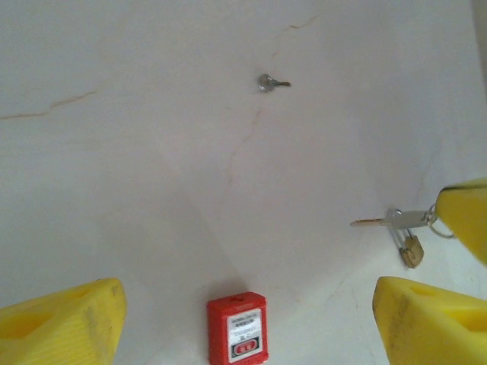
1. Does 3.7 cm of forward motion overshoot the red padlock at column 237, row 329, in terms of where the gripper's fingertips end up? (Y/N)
N
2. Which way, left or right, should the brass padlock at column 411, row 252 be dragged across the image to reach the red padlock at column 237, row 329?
left
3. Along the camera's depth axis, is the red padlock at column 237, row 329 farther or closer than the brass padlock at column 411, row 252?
closer
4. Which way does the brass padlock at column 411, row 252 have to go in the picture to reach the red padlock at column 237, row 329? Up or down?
down
